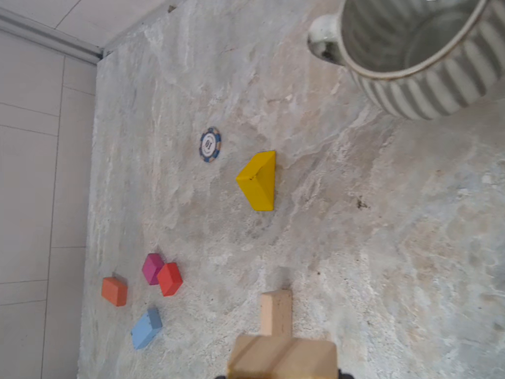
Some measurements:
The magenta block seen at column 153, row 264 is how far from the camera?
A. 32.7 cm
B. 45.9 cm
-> B
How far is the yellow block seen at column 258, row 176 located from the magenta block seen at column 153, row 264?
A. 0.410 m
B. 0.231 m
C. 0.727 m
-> B
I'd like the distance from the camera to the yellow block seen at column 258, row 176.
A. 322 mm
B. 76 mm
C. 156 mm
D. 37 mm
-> A
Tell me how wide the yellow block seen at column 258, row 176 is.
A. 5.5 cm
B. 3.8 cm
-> B
